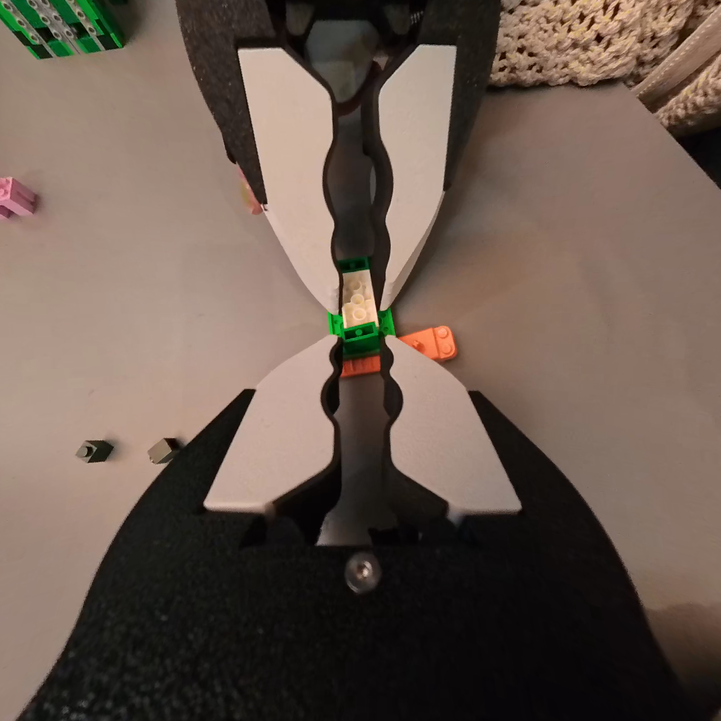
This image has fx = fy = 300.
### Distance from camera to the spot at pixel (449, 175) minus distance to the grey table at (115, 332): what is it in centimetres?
around -5.3 centimetres

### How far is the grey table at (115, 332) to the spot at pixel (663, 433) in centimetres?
around 28.4 centimetres

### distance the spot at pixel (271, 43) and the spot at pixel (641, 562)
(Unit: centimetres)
around 23.6 centimetres

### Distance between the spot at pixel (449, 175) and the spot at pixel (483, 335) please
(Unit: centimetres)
around 7.8 centimetres

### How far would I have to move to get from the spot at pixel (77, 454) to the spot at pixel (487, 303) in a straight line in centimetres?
around 21.6 centimetres

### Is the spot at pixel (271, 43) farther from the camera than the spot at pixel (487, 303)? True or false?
false

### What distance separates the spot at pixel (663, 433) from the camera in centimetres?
around 14.3 centimetres

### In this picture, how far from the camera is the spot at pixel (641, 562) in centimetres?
around 13.1 centimetres

